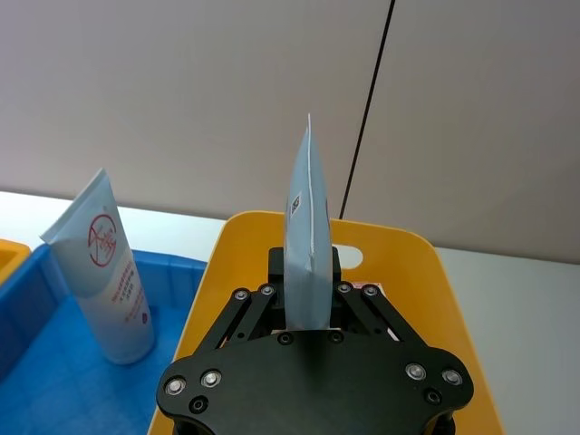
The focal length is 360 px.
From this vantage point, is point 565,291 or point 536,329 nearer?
point 536,329

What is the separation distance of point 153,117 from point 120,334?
0.869ft

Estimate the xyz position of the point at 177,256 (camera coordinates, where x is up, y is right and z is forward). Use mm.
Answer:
(-39, -110, 341)

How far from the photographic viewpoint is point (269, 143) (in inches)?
17.75

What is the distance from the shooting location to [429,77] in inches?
15.62

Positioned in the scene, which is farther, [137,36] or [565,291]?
[565,291]

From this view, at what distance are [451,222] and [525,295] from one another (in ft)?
0.433

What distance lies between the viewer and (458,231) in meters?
0.525

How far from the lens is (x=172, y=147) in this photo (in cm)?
45.6

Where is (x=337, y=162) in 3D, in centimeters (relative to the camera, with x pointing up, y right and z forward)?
(6.9, 6.0, 46.4)

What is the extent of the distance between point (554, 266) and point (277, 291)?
1.795 feet

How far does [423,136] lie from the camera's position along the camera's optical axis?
0.438 m

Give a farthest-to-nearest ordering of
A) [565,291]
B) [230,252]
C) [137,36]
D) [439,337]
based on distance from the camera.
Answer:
1. [565,291]
2. [137,36]
3. [230,252]
4. [439,337]

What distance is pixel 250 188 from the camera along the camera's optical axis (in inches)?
19.31

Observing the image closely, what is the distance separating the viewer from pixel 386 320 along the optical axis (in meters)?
0.139

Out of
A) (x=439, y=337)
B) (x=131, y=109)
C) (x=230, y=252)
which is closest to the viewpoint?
(x=439, y=337)

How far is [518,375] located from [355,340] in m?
0.354

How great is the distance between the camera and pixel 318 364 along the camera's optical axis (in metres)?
0.109

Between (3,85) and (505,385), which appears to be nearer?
(505,385)

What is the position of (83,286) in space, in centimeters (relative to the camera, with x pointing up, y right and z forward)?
(-4.7, -13.7, 23.2)

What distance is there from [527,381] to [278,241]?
0.297 metres

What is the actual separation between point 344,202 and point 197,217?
20.9 centimetres

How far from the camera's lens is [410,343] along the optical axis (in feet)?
0.376
